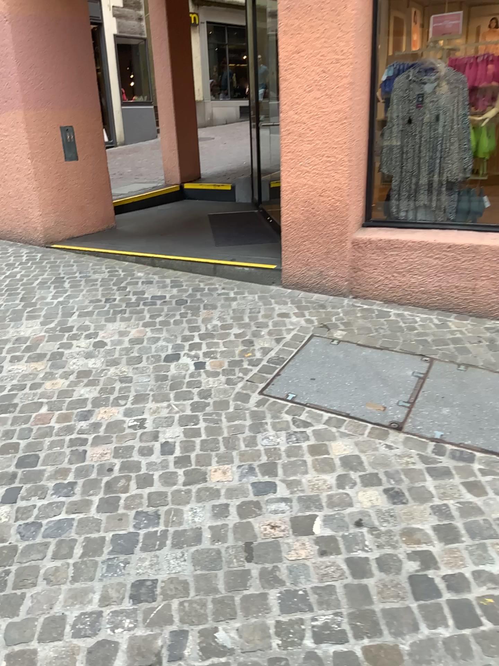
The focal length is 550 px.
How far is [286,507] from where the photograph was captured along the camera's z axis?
2062mm

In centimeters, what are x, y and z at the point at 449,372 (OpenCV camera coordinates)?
(105, 24, 289)

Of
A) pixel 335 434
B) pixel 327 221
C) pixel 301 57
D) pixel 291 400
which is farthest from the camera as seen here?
pixel 327 221

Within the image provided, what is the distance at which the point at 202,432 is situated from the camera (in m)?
2.51

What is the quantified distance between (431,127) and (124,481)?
3.03m

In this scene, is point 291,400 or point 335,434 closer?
point 335,434

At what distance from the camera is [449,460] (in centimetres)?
226

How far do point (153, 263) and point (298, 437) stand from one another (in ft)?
8.36

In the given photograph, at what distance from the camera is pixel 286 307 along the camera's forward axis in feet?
12.1

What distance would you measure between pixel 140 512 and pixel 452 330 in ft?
7.09

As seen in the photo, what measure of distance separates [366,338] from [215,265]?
5.11ft

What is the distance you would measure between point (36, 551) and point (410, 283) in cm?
269

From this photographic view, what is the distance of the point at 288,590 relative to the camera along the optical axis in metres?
1.73

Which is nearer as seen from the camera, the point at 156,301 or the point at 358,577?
the point at 358,577

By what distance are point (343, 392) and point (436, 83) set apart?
7.44 ft

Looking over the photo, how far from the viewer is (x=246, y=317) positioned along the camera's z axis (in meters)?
3.59

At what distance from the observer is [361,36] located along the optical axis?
337cm

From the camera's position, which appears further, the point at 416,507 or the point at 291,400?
the point at 291,400

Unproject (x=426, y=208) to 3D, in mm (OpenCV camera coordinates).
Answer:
(1253, -828, 3896)

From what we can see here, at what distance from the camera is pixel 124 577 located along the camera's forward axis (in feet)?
5.90

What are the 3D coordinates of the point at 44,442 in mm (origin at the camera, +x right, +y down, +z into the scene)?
(-905, 516, 2451)

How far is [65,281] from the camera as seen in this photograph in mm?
4270

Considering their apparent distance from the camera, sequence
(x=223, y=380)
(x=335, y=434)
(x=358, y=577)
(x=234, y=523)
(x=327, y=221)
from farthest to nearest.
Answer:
1. (x=327, y=221)
2. (x=223, y=380)
3. (x=335, y=434)
4. (x=234, y=523)
5. (x=358, y=577)
